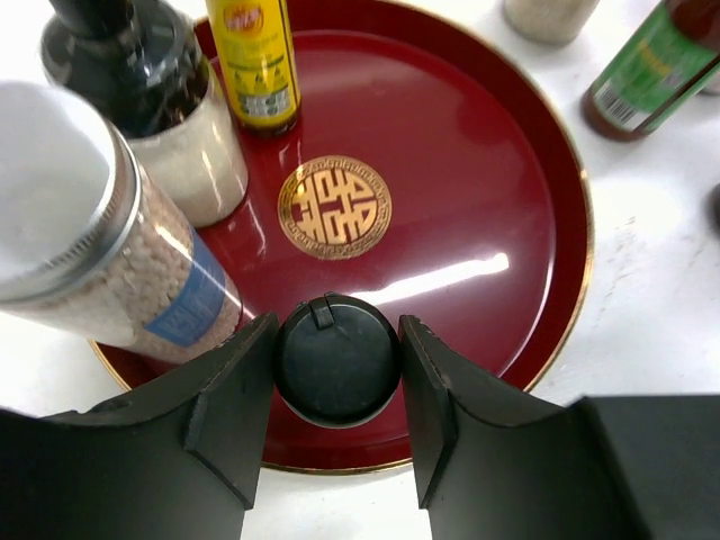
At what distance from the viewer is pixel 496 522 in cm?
6.0

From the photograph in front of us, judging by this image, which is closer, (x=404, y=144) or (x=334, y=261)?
(x=334, y=261)

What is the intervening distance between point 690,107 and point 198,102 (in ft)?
1.126

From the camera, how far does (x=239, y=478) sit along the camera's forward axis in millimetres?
102

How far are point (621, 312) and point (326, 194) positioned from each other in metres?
0.196

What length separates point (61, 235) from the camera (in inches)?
4.00

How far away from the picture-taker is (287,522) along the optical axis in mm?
222

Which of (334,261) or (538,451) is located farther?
(334,261)

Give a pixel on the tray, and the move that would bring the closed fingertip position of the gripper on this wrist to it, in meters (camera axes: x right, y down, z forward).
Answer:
[484, 147], offset (0.093, -0.102, 0.142)

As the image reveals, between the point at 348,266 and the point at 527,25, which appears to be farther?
the point at 527,25

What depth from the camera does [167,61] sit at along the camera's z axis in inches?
6.47

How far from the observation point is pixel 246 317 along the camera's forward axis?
9.79 inches

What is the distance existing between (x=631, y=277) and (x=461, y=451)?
0.865 feet

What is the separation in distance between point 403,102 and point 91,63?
196 mm

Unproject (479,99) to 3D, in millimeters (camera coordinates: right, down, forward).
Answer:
(89, -123, 303)

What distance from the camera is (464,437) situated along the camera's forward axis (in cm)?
6.6

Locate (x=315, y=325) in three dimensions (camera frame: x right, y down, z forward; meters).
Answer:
(-0.011, 0.015, 0.138)

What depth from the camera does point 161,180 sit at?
21.0cm
